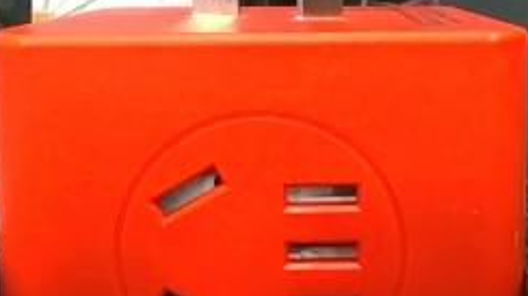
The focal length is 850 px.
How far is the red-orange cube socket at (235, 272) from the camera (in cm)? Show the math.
Actual size ~ 5.7 cm
Endpoints: (0, 275), (522, 270)
Apparent size = sqrt((522 - 0)**2 + (275 - 270)**2) = 522 px
Depth = focal length * actual size / apparent size = 850 * 5.7 / 522 = 9.3 cm
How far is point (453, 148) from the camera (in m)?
0.090
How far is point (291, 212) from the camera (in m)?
0.091
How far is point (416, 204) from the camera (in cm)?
9.1
